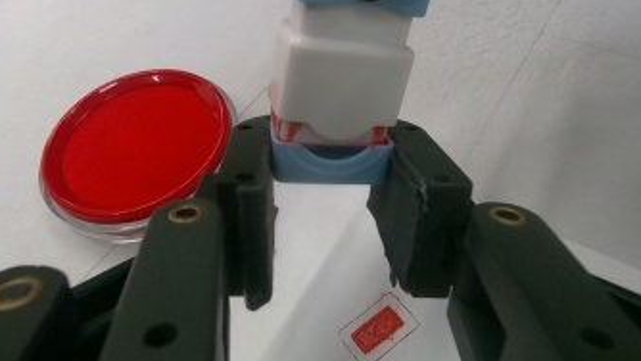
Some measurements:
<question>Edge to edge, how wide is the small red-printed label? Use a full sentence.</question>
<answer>In reality, the small red-printed label is 0.5in wide.</answer>
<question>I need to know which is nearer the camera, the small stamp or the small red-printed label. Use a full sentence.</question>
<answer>When the small stamp and the small red-printed label are compared by distance to the camera, the closer is the small stamp.</answer>
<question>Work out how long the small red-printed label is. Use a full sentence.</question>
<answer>The true length of the small red-printed label, not its pixel size, is 0.8in.</answer>
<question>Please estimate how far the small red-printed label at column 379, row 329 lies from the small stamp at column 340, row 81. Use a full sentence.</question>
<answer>Going straight from the small red-printed label to the small stamp covers 3.0in.</answer>
